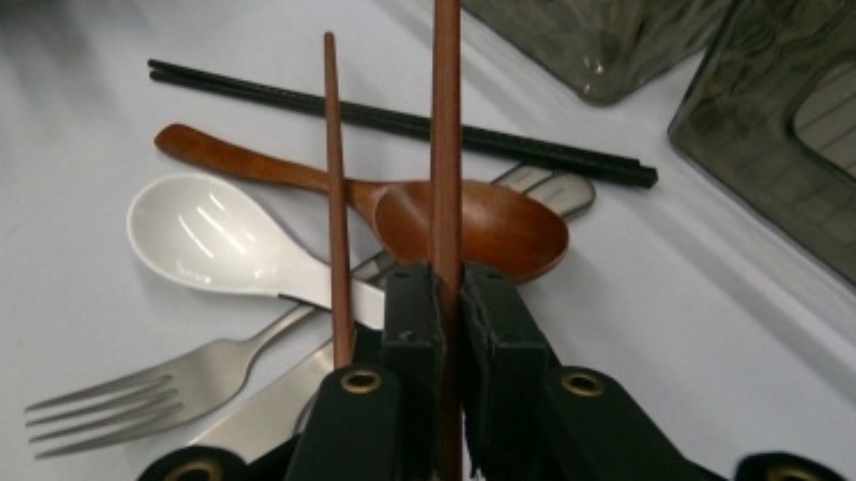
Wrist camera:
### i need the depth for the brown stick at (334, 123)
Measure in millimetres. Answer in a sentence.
The brown stick at (334, 123) has a depth from the camera of 201 millimeters.

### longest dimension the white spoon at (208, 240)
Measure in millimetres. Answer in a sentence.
The longest side of the white spoon at (208, 240) is approximately 63 millimeters.

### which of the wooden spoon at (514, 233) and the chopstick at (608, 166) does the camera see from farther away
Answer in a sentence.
Looking at the wooden spoon at (514, 233) and the chopstick at (608, 166), the one further back is the chopstick.

